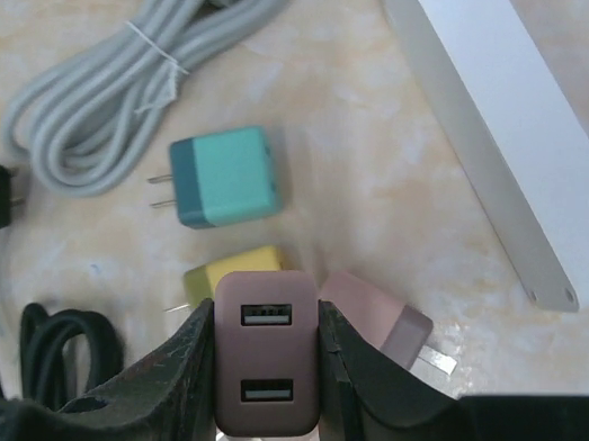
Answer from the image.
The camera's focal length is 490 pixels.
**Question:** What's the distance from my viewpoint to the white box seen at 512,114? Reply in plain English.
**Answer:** 18.3 cm, roughly.

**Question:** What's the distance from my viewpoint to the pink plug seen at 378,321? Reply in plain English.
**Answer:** 20.3 cm, roughly.

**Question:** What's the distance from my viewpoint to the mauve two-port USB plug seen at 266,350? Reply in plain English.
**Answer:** 11.7 cm, roughly.

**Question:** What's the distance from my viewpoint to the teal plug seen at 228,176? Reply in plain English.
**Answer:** 22.2 cm, roughly.

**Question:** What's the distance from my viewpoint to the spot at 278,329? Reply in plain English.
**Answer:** 11.7 cm, roughly.

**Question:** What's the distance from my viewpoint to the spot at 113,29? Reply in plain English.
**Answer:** 27.3 cm, roughly.

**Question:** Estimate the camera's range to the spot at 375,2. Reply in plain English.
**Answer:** Its depth is about 25.1 cm.

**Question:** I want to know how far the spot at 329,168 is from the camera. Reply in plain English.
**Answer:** I'd say 24.3 cm.

